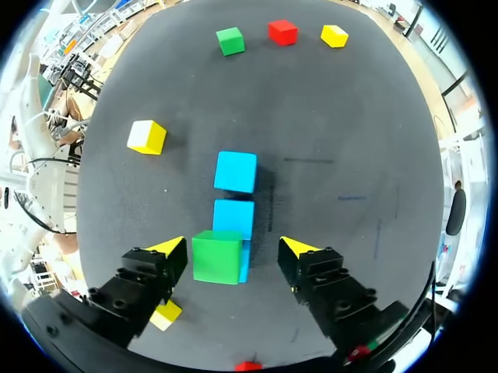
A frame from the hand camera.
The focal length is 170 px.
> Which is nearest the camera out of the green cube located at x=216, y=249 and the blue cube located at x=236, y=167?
The green cube
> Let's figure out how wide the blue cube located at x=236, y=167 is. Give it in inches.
Approximately 1.2 in
